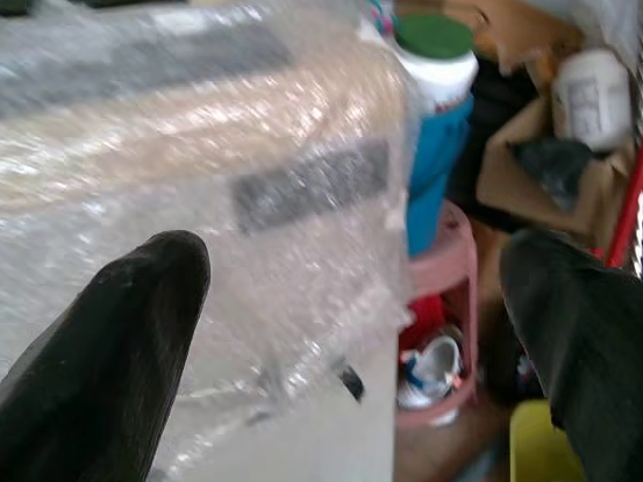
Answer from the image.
3D distance between the point at [459, 477] and the point at [216, 42]	840 mm
3D distance between the point at [174, 249] and the point at [481, 242]	942 mm
3D distance between the point at [98, 131] and the point at [111, 119]	12 mm
